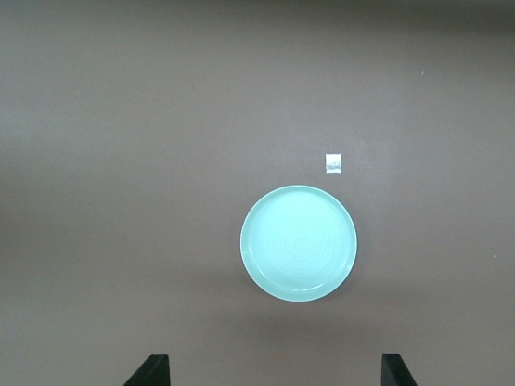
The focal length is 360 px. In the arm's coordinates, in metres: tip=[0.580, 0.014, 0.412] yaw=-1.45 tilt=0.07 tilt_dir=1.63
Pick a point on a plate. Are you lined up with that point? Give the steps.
Plate: at (299, 240)
Going straight down, the gripper lands at: (311, 243)
Gap right in the image: about -0.019 m
Gap up in the image: about 0.005 m
Image right, in the arm's axes = (cos(yaw), sin(yaw)) = (cos(-1.45), sin(-1.45)) = (0.121, -0.993)
Image up, in the arm's axes = (-sin(yaw), cos(yaw)) = (0.993, 0.121)
Move = gap right * image right + gap up * image up = -0.019 * (0.121, -0.993) + 0.005 * (0.993, 0.121) = (0.003, 0.019) m
Goal = tip + move = (0.580, 0.014) + (0.003, 0.019) = (0.583, 0.033) m
Length of the move = sqrt(0.003^2 + 0.019^2) = 0.019 m
Lined up (within 0.02 m)? 0.019 < 0.02, so yes
